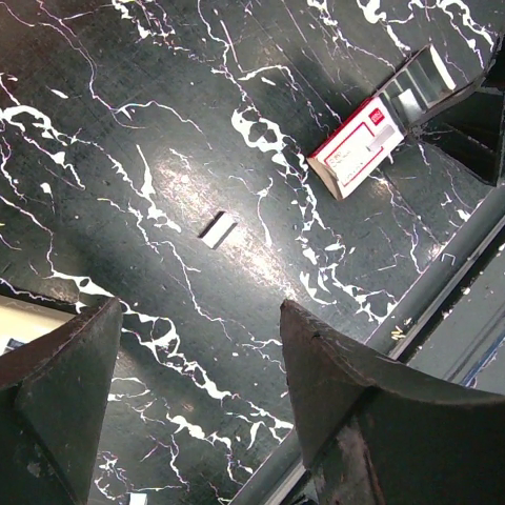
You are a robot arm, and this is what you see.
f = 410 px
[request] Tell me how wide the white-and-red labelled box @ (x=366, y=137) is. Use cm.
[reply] 4.1 cm
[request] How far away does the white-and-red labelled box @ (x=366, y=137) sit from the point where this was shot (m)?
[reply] 0.298 m
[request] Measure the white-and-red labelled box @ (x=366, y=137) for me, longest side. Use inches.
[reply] 2.7 in
